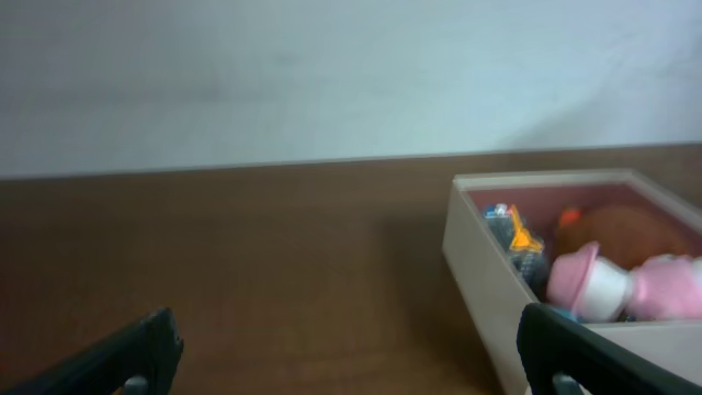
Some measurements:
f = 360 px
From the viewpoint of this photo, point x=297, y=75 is five hundred fifty-two millimetres away.
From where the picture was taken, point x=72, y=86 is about five hundred thirty millimetres away.
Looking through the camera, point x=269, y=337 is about three hundred ten millimetres away.
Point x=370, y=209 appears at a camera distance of four hundred eighty-seven millimetres.
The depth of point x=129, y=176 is five hundred eighty-three millimetres.
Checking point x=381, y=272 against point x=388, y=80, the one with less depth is point x=381, y=272.
